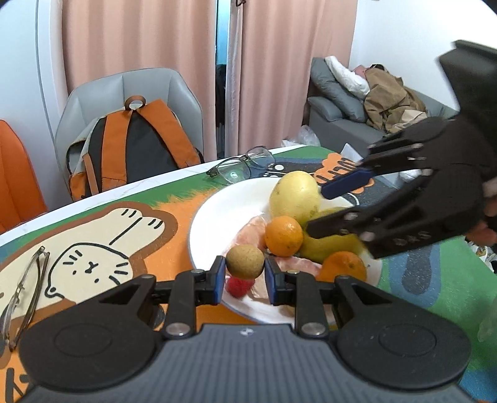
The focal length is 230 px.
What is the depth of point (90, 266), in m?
0.219
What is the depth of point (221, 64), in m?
1.369
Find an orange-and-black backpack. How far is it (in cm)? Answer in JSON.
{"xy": [130, 146], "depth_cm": 52.3}
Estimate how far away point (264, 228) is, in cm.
23.7
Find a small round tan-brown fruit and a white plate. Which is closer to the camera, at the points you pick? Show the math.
Small round tan-brown fruit: at (244, 259), depth: about 14.8 cm
White plate: at (223, 214), depth: about 26.1 cm
Compare the depths: 14.8 < 26.1
Closer: small round tan-brown fruit
